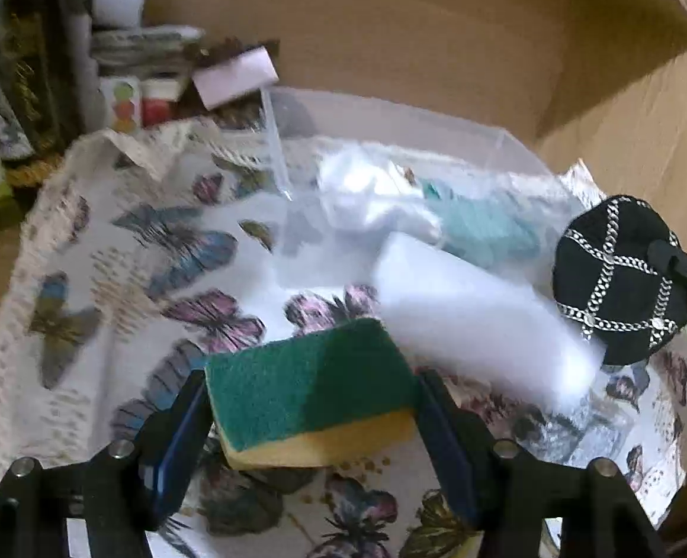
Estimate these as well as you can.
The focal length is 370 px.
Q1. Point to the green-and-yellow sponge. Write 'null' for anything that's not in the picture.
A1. (x=308, y=393)

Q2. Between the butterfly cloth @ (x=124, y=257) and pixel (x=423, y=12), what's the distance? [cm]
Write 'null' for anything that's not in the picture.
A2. 41.2

